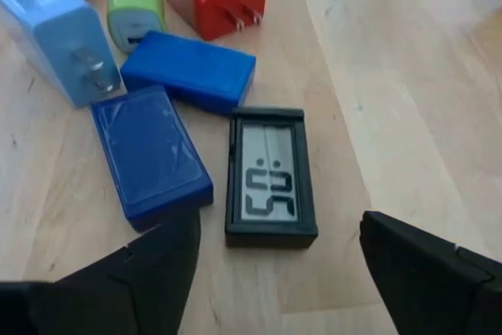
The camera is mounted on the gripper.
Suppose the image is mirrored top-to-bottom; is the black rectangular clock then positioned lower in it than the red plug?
no
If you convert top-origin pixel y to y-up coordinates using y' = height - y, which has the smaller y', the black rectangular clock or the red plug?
the black rectangular clock
